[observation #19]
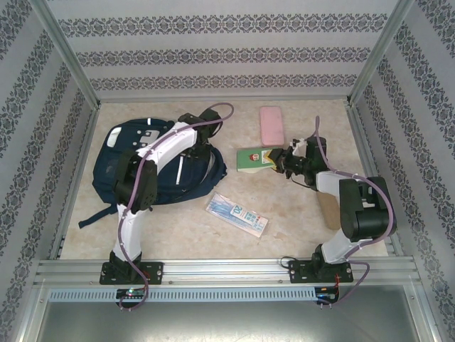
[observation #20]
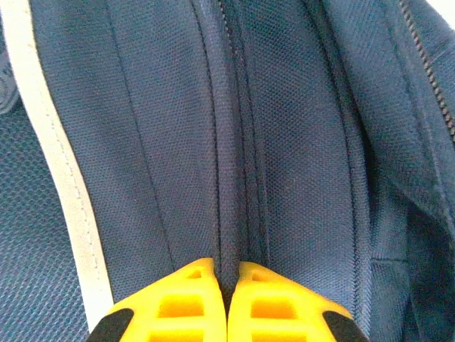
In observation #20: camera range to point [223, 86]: 83 millimeters
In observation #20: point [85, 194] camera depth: 102 millimeters
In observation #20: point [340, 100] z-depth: 101 millimeters
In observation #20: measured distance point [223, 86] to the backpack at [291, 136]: 30 millimeters
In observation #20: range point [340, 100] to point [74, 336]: 122 millimeters
